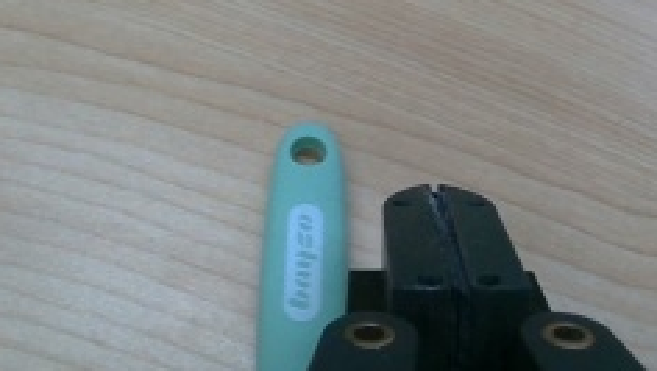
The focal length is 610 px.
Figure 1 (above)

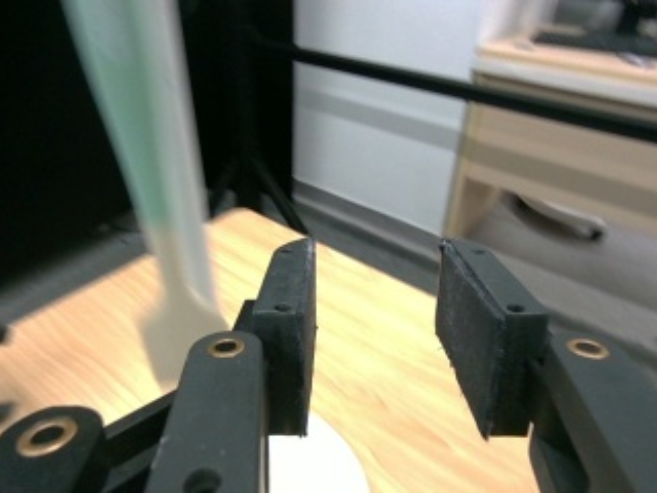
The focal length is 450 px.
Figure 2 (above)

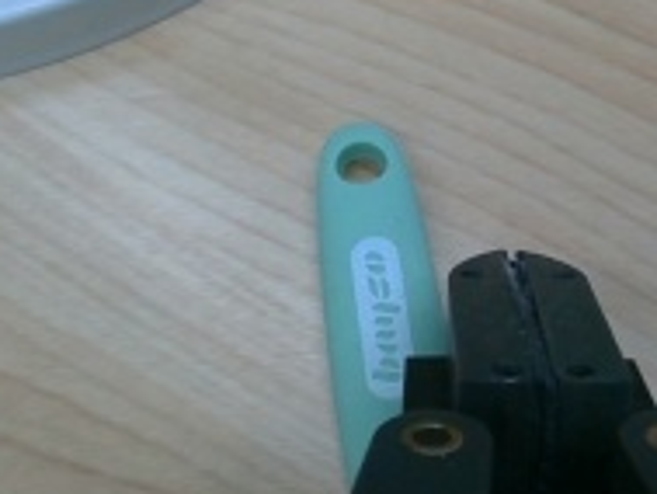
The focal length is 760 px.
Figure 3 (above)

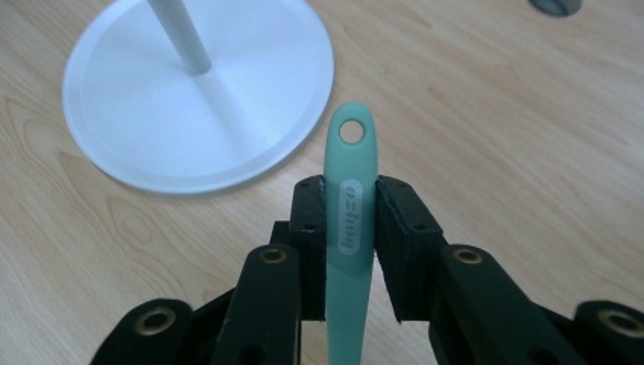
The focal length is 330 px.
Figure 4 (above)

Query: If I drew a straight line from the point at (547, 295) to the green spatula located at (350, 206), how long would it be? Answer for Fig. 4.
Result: Roughly 185 millimeters
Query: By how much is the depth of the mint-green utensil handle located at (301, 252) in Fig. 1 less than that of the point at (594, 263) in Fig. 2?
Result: 1591 millimeters
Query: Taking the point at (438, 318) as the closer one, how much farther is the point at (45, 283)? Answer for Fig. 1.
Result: Roughly 47 millimeters
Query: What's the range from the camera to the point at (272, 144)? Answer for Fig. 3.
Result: Roughly 132 millimeters
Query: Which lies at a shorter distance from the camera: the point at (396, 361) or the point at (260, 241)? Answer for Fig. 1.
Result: The point at (396, 361)
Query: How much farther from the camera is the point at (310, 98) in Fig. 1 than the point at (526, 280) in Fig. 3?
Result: 57 millimeters
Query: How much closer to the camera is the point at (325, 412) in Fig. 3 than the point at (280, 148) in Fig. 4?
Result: 119 millimeters
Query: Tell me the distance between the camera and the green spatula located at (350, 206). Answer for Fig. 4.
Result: Roughly 98 millimeters
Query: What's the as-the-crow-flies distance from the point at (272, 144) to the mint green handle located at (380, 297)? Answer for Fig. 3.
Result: Roughly 38 millimeters
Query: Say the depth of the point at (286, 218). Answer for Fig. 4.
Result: Roughly 224 millimeters
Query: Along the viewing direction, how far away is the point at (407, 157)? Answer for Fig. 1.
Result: Roughly 140 millimeters
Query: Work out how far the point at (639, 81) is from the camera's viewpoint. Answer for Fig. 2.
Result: Roughly 1129 millimeters
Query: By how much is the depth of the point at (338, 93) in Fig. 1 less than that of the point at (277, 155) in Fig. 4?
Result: 81 millimeters
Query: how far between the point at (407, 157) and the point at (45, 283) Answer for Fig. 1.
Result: Roughly 80 millimeters
